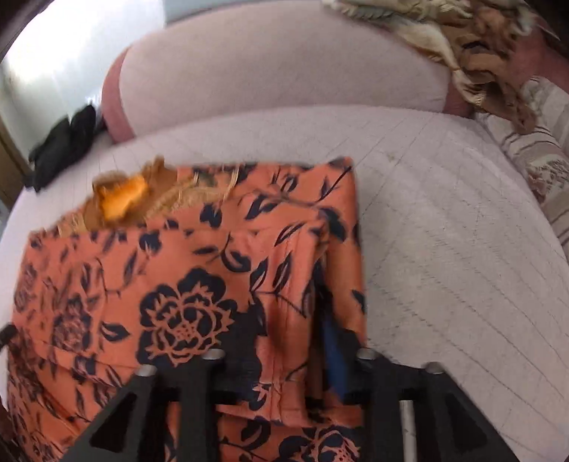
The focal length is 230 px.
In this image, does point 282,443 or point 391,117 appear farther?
point 391,117

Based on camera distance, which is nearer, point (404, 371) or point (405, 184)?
point (404, 371)

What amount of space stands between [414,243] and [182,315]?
0.189 metres

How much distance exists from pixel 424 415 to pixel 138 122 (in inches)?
20.32

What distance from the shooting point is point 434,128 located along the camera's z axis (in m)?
0.302

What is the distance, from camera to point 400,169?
23.5 centimetres

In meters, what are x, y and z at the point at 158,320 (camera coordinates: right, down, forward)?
(-0.084, 0.058, 0.128)

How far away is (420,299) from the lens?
0.148 m

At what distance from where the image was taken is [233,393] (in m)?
0.061

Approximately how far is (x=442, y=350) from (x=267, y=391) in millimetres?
131

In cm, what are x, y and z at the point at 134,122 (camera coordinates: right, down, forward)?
(-28.7, -21.7, 34.2)

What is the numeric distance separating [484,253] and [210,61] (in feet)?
1.501

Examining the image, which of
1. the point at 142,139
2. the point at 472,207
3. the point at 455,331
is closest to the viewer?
the point at 455,331

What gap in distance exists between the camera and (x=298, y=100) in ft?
1.079

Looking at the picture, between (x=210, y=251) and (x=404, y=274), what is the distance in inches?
5.79

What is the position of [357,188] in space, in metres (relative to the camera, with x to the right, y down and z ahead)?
(0.073, -0.043, 0.220)

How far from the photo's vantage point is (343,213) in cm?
16.5

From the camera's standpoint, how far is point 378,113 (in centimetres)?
33.8

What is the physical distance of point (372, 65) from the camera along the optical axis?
284 mm

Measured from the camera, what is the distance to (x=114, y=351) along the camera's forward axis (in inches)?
4.47

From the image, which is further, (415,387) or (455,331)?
(455,331)

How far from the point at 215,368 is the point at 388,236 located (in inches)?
6.59

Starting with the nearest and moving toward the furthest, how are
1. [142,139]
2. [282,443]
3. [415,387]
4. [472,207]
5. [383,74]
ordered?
[415,387] < [282,443] < [472,207] < [383,74] < [142,139]
